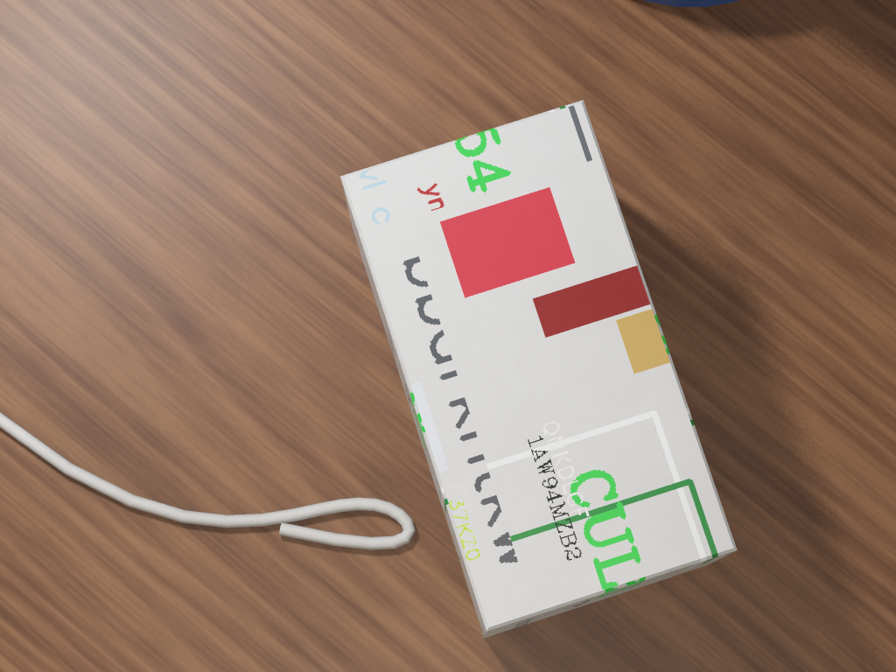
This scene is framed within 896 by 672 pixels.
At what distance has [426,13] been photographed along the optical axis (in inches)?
25.90

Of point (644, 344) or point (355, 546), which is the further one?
point (355, 546)

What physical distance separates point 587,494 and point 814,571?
0.104 m

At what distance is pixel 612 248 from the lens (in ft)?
1.865

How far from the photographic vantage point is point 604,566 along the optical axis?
0.555 m

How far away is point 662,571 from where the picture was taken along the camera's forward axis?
55.5 centimetres

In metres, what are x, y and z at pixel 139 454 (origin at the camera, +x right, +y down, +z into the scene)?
(-0.091, 0.035, 0.637)

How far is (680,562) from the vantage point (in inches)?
21.86

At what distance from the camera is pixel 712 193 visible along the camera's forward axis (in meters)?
0.648

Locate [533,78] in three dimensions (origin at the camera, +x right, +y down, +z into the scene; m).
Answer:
(0.026, -0.078, 0.654)

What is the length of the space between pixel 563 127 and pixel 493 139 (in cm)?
1.9

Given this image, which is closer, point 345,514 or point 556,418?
point 556,418

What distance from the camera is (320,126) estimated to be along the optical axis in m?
0.652

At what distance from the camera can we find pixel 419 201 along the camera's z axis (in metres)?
0.571

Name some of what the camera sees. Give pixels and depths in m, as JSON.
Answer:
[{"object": "box", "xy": [535, 368], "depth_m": 0.563}]

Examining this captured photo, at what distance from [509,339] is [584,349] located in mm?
20

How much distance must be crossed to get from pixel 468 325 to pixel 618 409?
1.76 inches
